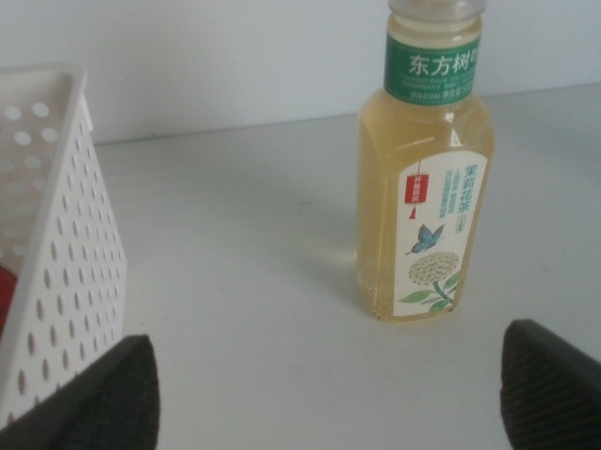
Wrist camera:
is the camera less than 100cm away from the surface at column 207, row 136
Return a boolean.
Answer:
True
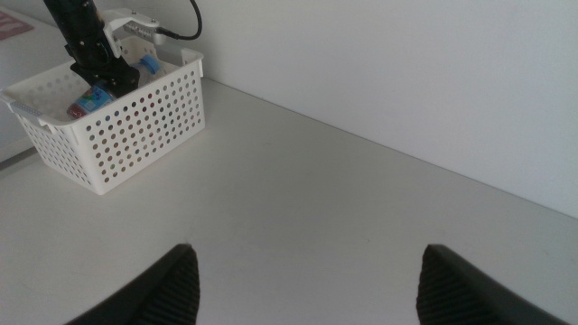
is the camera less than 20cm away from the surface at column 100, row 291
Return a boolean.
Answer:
False
